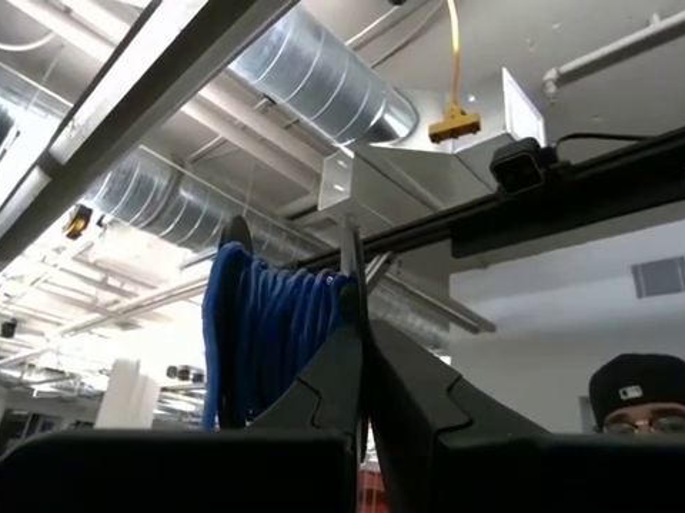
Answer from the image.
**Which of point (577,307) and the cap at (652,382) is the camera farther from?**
Point (577,307).

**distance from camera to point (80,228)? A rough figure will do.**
Approx. 338cm.

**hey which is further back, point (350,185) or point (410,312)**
Point (410,312).

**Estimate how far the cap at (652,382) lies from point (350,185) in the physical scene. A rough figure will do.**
Approx. 152cm.

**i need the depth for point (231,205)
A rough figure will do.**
Approx. 296cm.

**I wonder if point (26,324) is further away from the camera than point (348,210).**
Yep.

